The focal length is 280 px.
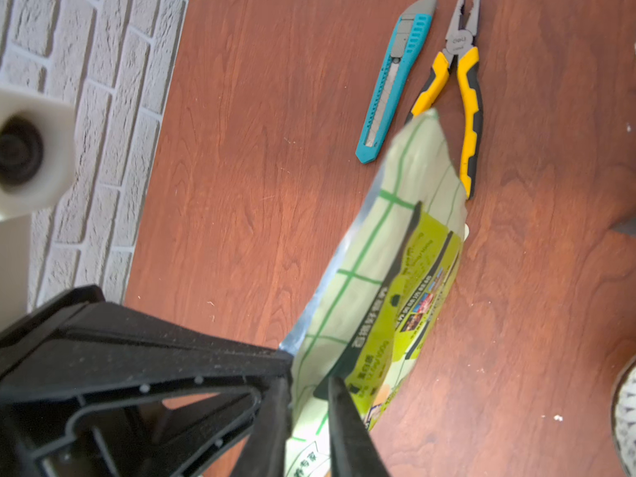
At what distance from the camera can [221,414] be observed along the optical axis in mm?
101

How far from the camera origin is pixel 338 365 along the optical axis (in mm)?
98

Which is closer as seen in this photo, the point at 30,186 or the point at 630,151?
the point at 30,186

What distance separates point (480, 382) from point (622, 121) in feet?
0.697

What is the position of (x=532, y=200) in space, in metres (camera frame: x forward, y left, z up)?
(0.232, -0.174, 0.029)

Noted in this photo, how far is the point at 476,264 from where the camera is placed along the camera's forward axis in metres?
0.246

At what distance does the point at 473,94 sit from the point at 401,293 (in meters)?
0.227

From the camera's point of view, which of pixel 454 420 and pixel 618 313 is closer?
pixel 618 313

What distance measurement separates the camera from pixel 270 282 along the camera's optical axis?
355 millimetres

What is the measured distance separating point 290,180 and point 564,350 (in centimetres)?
30.0

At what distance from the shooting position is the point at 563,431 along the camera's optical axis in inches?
8.20

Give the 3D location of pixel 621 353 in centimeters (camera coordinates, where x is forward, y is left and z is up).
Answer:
(19.8, -20.8, -7.3)

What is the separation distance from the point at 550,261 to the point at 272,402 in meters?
0.241

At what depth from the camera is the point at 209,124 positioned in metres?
0.453

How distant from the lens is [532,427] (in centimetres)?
21.7

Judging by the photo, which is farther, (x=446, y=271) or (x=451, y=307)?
(x=451, y=307)

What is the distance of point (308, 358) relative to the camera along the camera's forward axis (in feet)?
0.308

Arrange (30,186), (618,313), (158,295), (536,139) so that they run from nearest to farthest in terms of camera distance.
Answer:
(30,186) → (618,313) → (536,139) → (158,295)

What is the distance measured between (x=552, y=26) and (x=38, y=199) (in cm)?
35.4

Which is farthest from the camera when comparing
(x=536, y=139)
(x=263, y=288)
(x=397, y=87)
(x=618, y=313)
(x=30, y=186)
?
(x=263, y=288)

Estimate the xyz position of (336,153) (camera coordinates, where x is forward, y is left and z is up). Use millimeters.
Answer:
(328, -21, 94)

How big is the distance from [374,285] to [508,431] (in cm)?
22.6

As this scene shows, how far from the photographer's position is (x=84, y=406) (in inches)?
3.13
